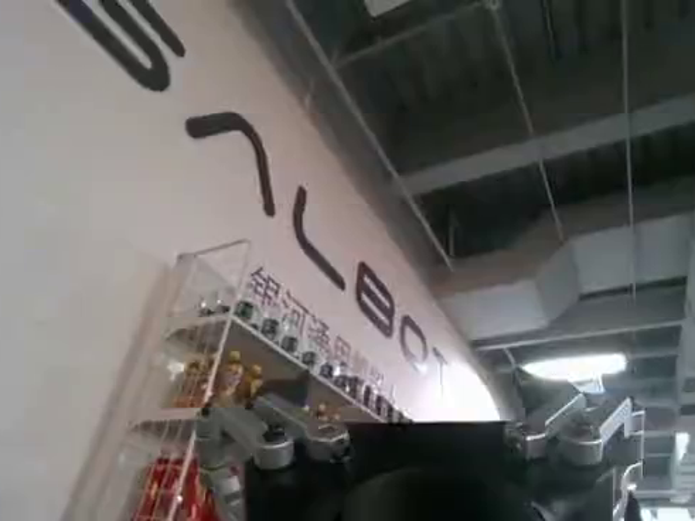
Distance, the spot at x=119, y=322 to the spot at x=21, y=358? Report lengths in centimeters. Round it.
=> roughly 29 cm
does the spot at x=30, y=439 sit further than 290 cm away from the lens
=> No
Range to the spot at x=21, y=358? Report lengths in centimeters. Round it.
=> Somewhere near 125 cm.
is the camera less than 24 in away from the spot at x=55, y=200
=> No
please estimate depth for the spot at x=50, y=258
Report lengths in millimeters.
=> About 1375 mm from the camera.
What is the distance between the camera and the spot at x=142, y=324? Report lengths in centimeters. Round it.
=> The camera is 157 cm from the spot at x=142, y=324.
